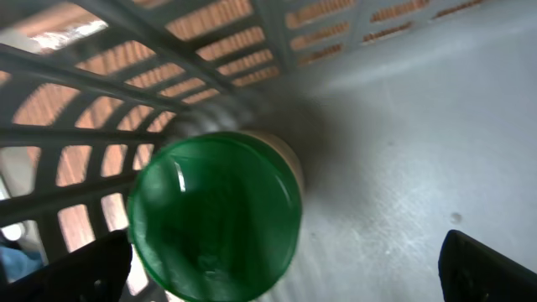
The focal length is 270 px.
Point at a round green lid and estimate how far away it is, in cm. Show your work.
Location: (215, 206)
Opposite edges: (128, 216), (299, 216)
Size in pixels = 299 - 128 = 171 px
Physical size ~ 6.6 cm
Distance from the camera = focal length * physical size / size in pixels = 270 * 6.6 / 171 = 10.4 cm
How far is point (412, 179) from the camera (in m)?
0.170
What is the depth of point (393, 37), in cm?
14.9
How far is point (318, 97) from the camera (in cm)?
17.1
